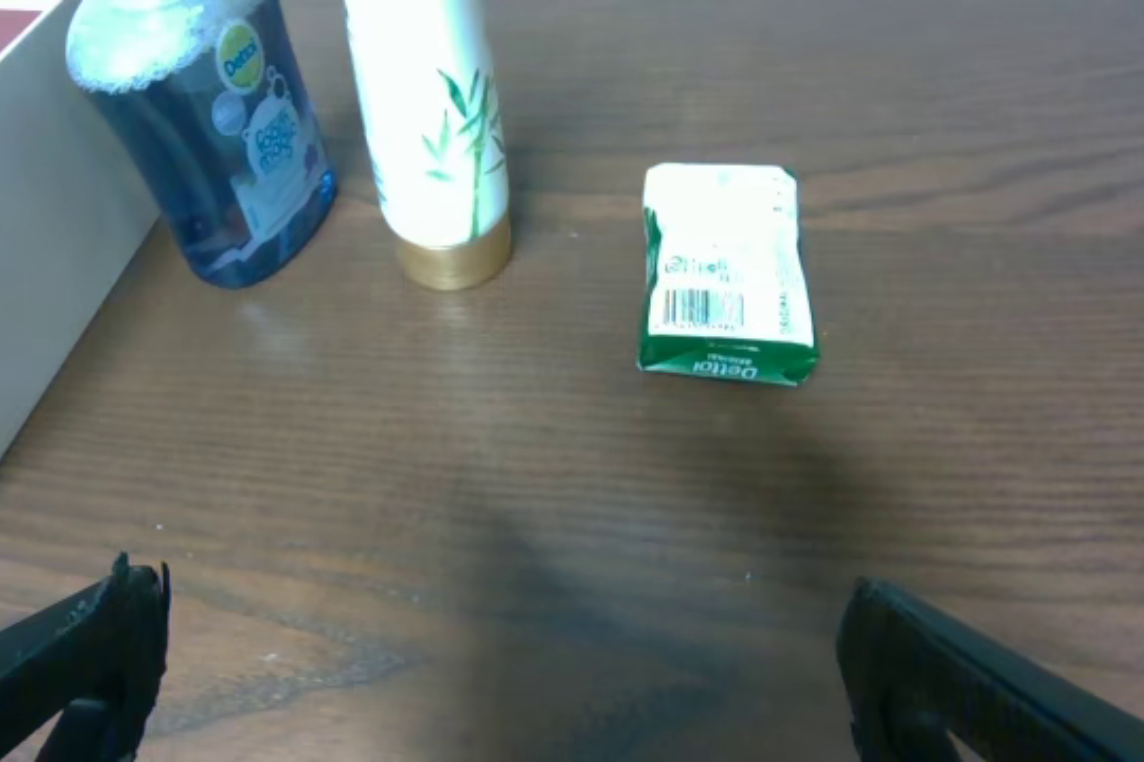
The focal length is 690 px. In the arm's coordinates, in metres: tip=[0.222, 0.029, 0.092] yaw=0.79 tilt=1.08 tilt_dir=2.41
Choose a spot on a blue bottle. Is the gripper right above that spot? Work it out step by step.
Blue bottle: pixel (183, 66)
Spot straight below the gripper: (540, 752)
Gap right in the picture ≈ -0.102 m
Gap up in the picture ≈ 0.178 m
Picture right, in the arm's axes = (cos(yaw), sin(yaw)) = (cos(0.79), sin(0.79)) = (0.704, 0.710)
Picture up, in the arm's axes = (-sin(yaw), cos(yaw)) = (-0.710, 0.704)
Move = gap right × picture right + gap up × picture up = -0.102 × (0.704, 0.710) + 0.178 × (-0.710, 0.704) = (-0.198, 0.053) m
Goal = tip + move = (0.222, 0.029) + (-0.198, 0.053) = (0.024, 0.082) m
Length of the move = √((-0.198)² + 0.053²) = 0.205 m
Lined up (within 0.02 m)? 0.205 ≥ 0.02, so no
